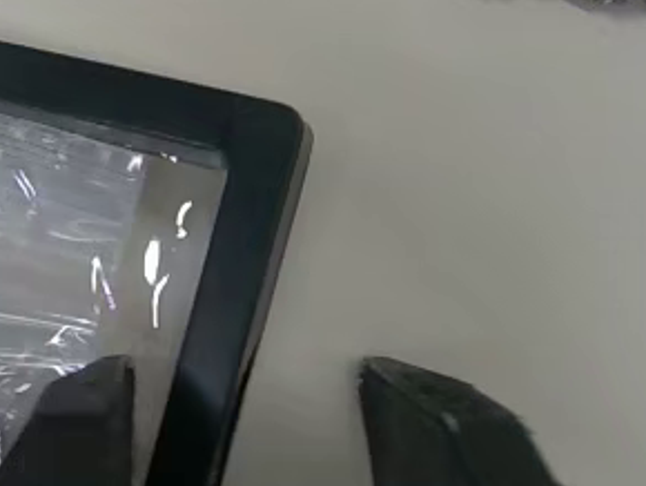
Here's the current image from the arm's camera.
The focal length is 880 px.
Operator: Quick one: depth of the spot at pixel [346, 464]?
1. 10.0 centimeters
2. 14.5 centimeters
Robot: 1. 10.0 centimeters
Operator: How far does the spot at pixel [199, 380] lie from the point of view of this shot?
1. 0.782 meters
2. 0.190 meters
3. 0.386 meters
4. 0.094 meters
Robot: 4. 0.094 meters
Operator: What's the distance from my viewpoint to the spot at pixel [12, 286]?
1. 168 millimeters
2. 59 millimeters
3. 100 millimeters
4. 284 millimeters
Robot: 3. 100 millimeters
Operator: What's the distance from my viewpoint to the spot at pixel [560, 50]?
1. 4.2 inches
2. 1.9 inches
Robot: 1. 4.2 inches
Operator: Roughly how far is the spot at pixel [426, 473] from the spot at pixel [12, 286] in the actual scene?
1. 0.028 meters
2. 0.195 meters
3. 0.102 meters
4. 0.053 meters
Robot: 4. 0.053 meters
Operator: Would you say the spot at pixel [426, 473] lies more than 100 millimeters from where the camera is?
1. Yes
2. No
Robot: 2. No
